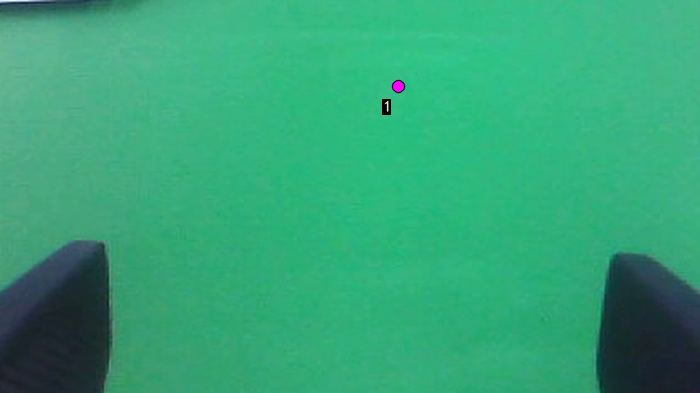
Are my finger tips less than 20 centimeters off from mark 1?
No.
